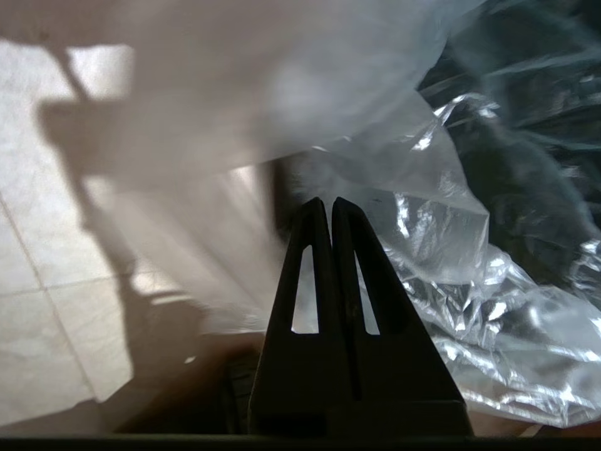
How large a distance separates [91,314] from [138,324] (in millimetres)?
58

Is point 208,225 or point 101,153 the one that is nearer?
point 101,153

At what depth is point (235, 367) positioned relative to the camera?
1.875 feet

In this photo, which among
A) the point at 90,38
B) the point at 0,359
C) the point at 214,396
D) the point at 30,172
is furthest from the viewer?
the point at 214,396

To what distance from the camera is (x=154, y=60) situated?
1.160 feet

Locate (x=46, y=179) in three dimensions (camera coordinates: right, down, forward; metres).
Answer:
(-0.239, -0.043, 0.375)

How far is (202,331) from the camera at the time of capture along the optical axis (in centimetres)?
55.7

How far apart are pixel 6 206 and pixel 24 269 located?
0.077 m

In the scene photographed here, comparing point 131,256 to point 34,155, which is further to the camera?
point 131,256

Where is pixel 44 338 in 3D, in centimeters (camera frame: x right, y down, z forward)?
(-30.7, 13.5, 47.6)

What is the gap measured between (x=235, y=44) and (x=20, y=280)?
1.081 feet

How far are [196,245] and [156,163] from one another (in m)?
0.109

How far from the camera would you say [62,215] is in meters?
0.400

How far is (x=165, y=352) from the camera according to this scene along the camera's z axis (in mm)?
557

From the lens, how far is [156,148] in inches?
15.57

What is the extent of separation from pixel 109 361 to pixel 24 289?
0.511 ft

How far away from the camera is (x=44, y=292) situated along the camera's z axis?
0.442m

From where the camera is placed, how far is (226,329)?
572 millimetres

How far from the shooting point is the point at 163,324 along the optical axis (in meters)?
0.526

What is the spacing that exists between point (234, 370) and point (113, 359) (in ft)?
0.529

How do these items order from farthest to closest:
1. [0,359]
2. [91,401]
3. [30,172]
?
[91,401] > [0,359] > [30,172]

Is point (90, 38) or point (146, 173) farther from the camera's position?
point (146, 173)

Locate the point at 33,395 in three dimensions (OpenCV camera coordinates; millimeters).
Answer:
(-350, 223, 520)
